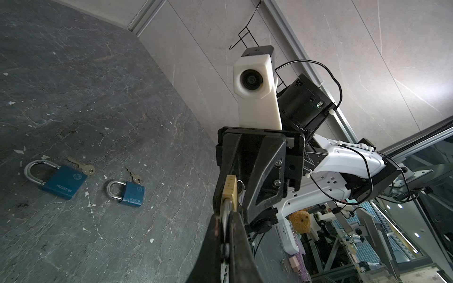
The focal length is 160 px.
Operator: Suppose the picture were reflected as in a mirror. Where would the gripper sit relative to the silver shackle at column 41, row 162, left or right?
Robot: Left
Operator: With the gripper at the image centre, which of its sides is more likely to bump the silver shackle, left or right?
Robot: Left
Operator: Would a depth camera at this viewpoint give the silver shackle a greater depth reading than the key at column 136, row 178?
Robot: No
Operator: To touch the key at column 136, row 178, would the camera have to travel farther than the silver shackle is from it?
Robot: Yes
